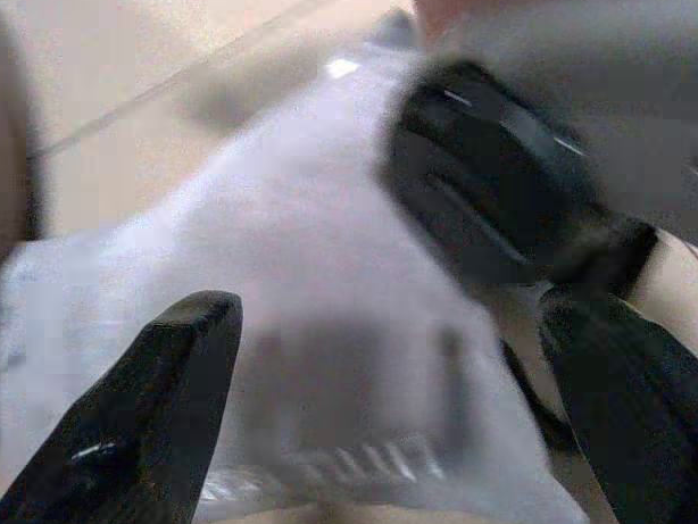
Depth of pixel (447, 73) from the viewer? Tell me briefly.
Pixel (447, 73) lies at roughly 12.3 cm from the camera.
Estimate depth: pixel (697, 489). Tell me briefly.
The camera sees pixel (697, 489) at a depth of 6.0 cm.
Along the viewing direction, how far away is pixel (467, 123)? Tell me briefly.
The distance from the camera to pixel (467, 123) is 11.5 cm.
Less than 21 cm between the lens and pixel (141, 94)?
No.
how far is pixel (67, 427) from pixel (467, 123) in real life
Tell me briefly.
From pixel (467, 123) to pixel (67, 427) it is 10.2 cm.
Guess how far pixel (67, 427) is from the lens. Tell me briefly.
Pixel (67, 427) lies at roughly 6.3 cm from the camera.
